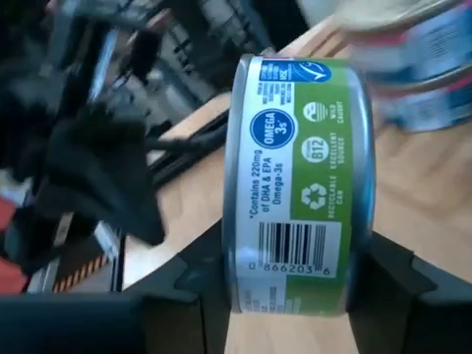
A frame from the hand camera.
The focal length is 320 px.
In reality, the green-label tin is 0.036 m wide.
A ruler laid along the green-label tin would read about 0.070 m.
